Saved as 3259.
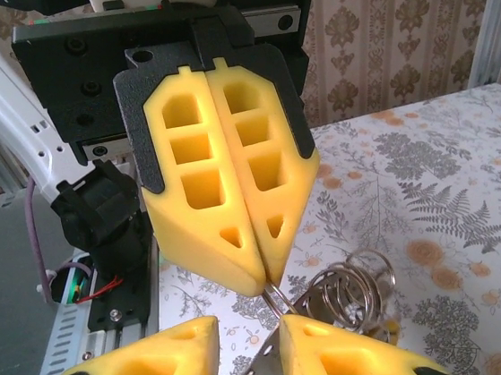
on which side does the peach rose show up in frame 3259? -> right
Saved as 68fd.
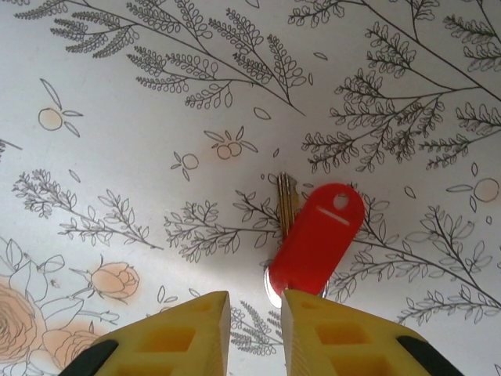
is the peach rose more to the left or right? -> left
